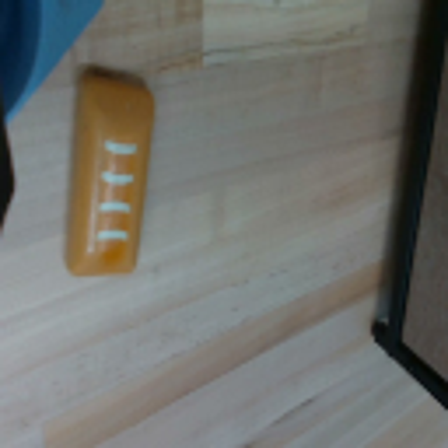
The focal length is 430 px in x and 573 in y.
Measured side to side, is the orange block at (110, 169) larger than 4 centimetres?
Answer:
yes
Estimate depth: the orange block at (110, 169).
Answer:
0.313 metres
